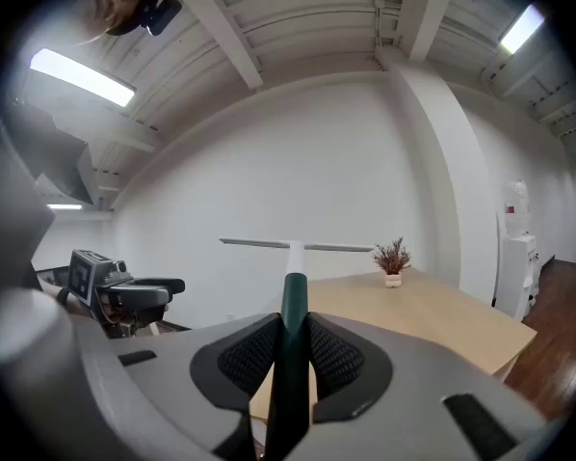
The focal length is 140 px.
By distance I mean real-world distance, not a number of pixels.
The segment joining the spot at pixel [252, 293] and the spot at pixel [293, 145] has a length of 1.386 m.
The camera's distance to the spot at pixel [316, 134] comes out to 1.112 m.
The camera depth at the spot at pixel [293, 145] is 1.161 m.
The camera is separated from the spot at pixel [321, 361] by 0.073 m.
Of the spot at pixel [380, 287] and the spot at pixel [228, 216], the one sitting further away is the spot at pixel [228, 216].
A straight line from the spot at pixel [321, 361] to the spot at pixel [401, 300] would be 0.758 m long.
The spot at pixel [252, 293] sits 1.278 m from the camera.
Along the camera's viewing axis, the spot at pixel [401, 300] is 0.552 m out.
